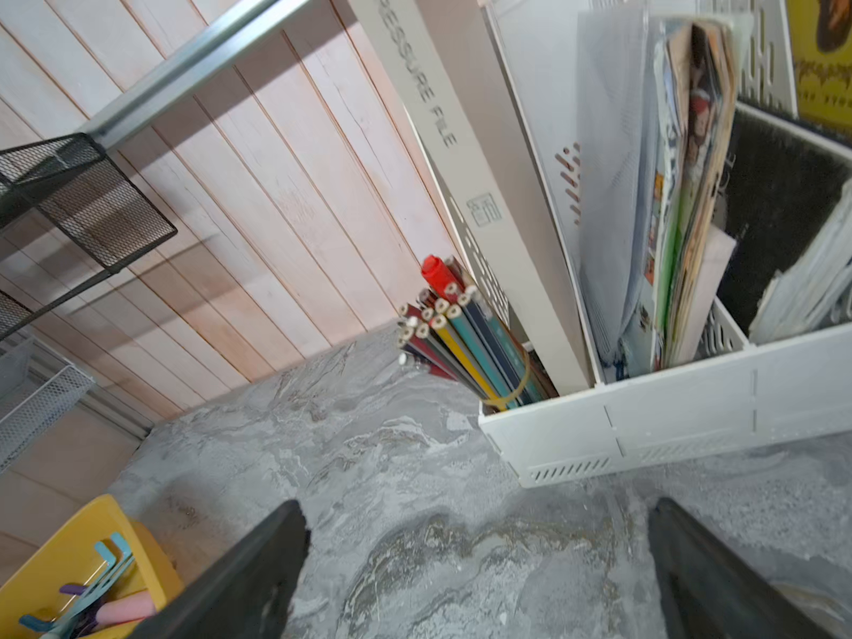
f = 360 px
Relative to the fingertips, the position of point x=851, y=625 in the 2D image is lower.
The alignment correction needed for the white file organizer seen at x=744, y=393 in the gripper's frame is 15.4 cm right and 4.3 cm down.
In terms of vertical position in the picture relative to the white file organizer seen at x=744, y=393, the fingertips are further down.
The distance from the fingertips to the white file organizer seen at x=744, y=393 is 19.3 cm.
